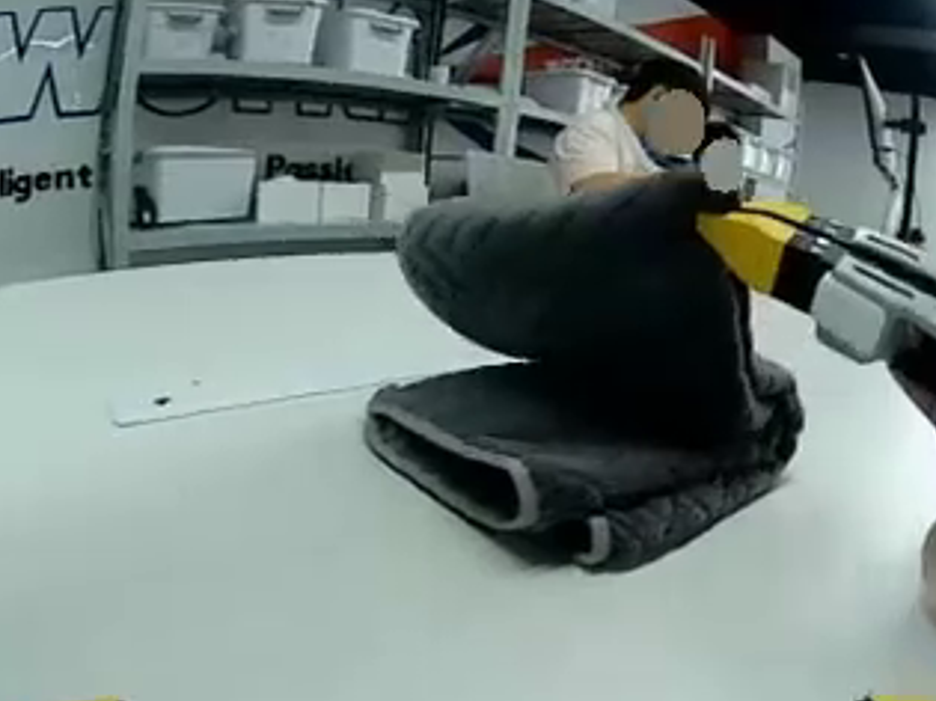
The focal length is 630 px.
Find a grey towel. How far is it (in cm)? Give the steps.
Position in the image: (643, 420)
Endpoints: (369, 404), (755, 359)
Apparent size = √((755 − 369)² + (404 − 359)²) = 389 px
Real size ≈ 18.9 cm
Distance = focal length × real size / apparent size = 630 × 18.9 / 389 = 30.6 cm
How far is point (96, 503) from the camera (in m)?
0.227
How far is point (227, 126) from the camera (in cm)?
224.8
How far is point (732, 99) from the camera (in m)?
3.917
